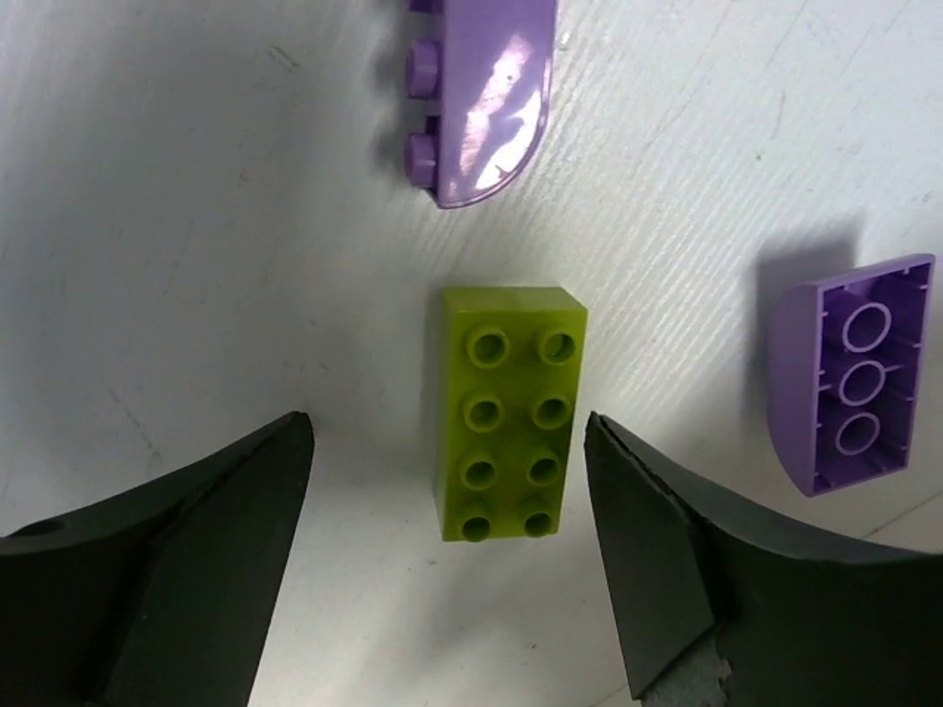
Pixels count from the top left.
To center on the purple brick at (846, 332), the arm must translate right.
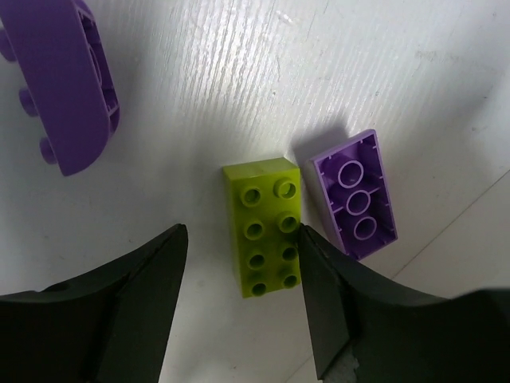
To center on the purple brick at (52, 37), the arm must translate left.
